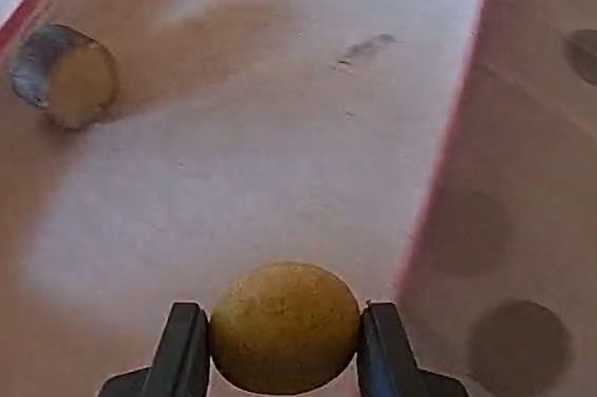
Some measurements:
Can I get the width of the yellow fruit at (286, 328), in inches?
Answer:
1.1 inches
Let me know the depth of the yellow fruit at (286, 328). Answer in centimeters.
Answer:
11.1 centimeters
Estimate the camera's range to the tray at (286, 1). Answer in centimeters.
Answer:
27.2 centimeters
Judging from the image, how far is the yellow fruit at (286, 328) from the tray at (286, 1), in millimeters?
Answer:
187 millimeters
